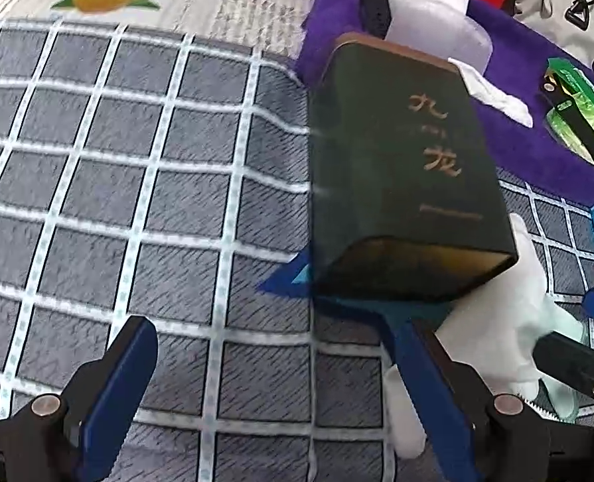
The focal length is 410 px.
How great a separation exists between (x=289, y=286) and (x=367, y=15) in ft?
0.760

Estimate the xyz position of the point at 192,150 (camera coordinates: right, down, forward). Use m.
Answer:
(-0.053, -0.045, 0.197)

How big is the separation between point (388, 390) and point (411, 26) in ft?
0.850

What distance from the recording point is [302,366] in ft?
0.533

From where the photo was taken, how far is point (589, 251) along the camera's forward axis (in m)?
0.260

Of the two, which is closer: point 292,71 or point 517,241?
point 517,241

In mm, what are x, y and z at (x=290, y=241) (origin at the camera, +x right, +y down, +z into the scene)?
(-3, 0, 193)

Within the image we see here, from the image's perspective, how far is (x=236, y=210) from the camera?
18.7cm

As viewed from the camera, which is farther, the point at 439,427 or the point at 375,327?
the point at 375,327

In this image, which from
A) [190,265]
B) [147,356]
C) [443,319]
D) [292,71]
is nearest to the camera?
[147,356]

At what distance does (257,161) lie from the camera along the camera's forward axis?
0.202 metres

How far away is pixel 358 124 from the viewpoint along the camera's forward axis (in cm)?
16.2

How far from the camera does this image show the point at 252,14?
0.277m

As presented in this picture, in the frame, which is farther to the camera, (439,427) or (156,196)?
(156,196)

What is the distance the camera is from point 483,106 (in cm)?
23.0

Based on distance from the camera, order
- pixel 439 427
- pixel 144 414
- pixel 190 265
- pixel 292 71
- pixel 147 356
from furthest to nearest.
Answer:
pixel 292 71, pixel 190 265, pixel 144 414, pixel 147 356, pixel 439 427

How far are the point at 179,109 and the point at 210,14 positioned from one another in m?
0.114

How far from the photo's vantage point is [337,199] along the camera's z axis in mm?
164

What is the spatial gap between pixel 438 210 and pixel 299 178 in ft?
0.273

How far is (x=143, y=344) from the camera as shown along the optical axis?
10.2 cm

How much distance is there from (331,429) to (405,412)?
0.036 metres

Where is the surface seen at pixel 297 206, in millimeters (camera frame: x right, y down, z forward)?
(0, -17, 202)

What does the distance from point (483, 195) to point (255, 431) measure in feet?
0.438
